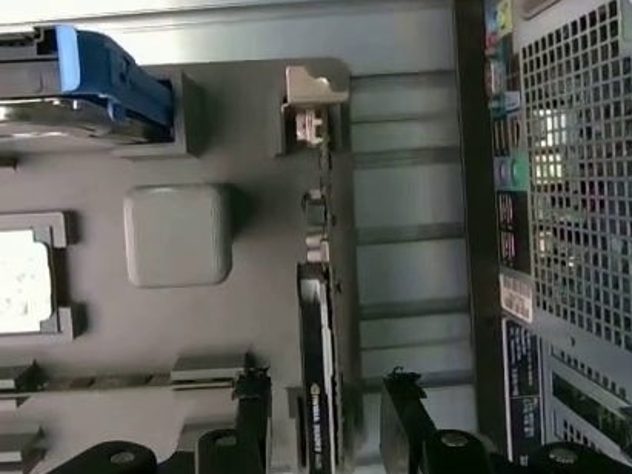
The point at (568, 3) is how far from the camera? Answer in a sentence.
The point at (568, 3) lies at roughly 0.213 m from the camera.
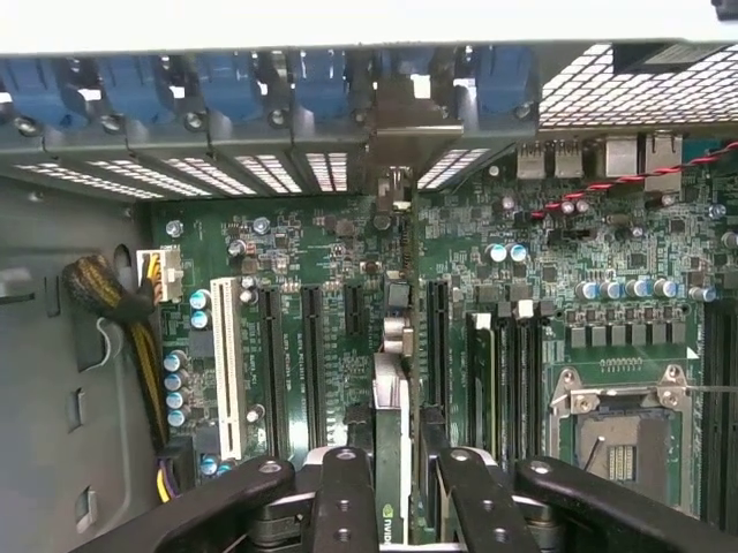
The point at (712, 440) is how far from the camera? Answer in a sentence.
The point at (712, 440) lies at roughly 0.232 m from the camera.
